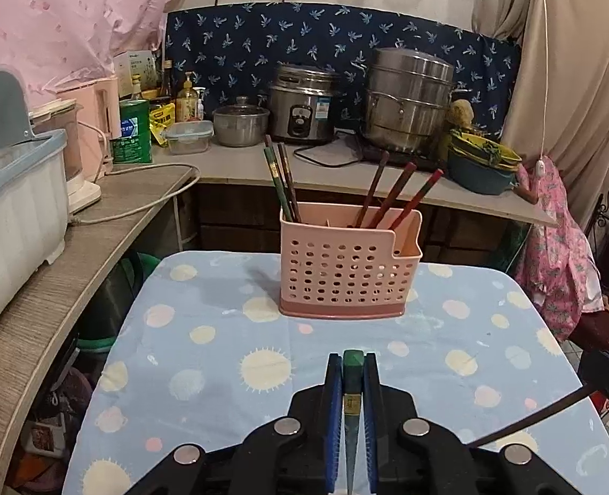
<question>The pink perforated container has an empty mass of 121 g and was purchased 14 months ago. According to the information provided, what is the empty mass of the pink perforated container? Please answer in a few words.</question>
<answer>121 g</answer>
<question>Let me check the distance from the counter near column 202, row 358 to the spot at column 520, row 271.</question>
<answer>1.060 m</answer>
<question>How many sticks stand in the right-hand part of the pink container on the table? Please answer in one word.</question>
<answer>Three</answer>
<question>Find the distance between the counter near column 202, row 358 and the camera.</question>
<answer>0.380 m</answer>
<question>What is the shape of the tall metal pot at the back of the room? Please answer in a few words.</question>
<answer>Cylindrical, with a round lid</answer>
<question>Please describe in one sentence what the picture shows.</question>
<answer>A black gripper holds a slender green-topped object over a table with a patterned blue cloth, on which a pink perforated container of sticks stands in front of a kitchen counter with metal pots.</answer>
